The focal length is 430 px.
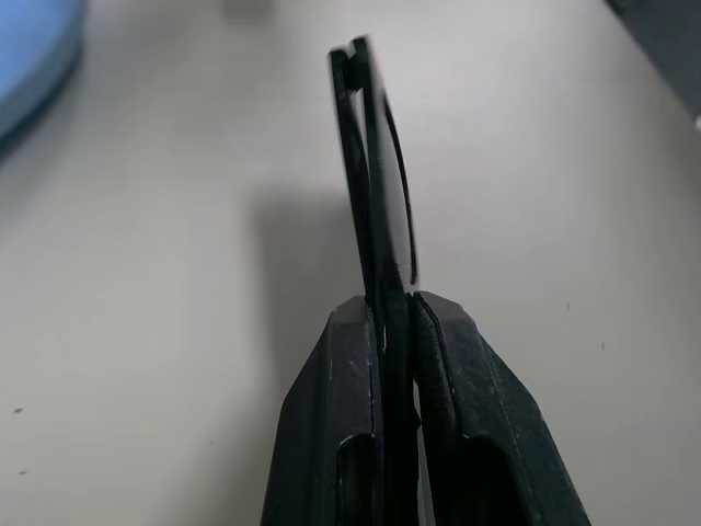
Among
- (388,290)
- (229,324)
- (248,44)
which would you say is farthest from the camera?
(248,44)

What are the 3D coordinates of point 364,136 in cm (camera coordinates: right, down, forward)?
(0.2, -3.0, 10.0)

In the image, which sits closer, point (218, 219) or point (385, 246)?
point (385, 246)

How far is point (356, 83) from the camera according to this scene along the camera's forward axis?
102 mm

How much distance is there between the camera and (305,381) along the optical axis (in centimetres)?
7.0

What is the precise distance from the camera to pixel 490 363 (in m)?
0.07

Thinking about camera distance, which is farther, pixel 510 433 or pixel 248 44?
pixel 248 44

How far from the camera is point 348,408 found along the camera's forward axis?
63 millimetres

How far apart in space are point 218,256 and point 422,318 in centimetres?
8.5

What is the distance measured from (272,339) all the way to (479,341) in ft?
0.24

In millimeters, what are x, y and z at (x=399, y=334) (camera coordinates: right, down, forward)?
(9, 13, 82)

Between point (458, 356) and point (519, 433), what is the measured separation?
0.01 metres

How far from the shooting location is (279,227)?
14.7 cm

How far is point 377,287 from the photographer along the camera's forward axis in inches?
3.46

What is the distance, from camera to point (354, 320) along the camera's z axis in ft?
0.26

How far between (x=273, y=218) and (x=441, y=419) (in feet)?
0.33

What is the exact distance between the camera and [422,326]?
79mm

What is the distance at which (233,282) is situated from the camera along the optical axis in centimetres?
13.8

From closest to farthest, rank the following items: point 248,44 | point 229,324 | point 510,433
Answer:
1. point 510,433
2. point 229,324
3. point 248,44

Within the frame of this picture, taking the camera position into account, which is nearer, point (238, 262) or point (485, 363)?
point (485, 363)

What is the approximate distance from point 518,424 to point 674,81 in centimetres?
20.3

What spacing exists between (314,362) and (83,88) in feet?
0.54

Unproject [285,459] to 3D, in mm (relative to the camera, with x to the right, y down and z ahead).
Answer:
(-10, 27, 60)
